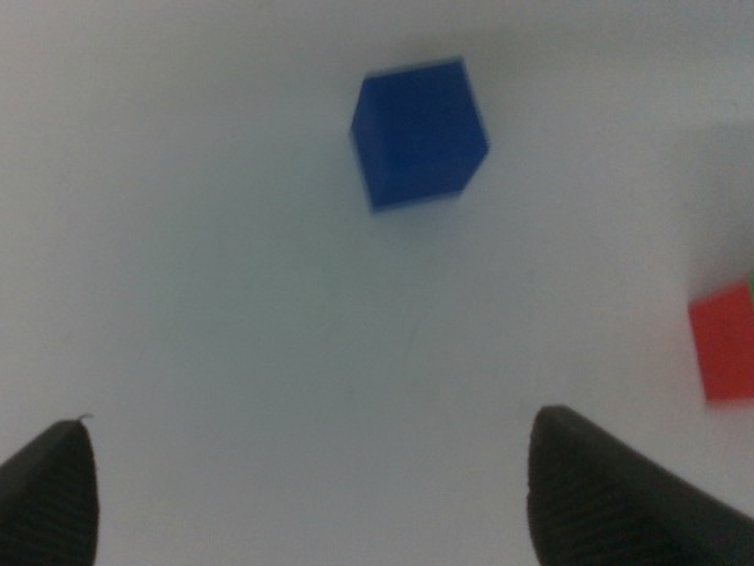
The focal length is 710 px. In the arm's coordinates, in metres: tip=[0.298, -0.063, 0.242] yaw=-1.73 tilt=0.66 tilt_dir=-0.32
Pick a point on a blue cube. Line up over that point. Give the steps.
Blue cube: at (420, 139)
Where the gripper would land: (248, 485)
Error right in the picture ≈ 0.081 m
Error up in the picture ≈ 0.156 m
Picture right, in the arm's axes = (cos(yaw), sin(yaw)) = (cos(-1.73), sin(-1.73)) = (-0.159, -0.987)
Picture up, in the arm's axes = (-sin(yaw), cos(yaw)) = (0.987, -0.159)
Move = error right · picture right + error up · picture up = 0.081 · (-0.159, -0.987) + 0.156 · (0.987, -0.159) = (0.141, -0.105) m
Goal = tip + move = (0.298, -0.063) + (0.141, -0.105) = (0.439, -0.168) m
Length of the move = √(0.141² + (-0.105)²) = 0.176 m
Lined up to begin with (within 0.02 m)? 0.176 ≥ 0.02, so no
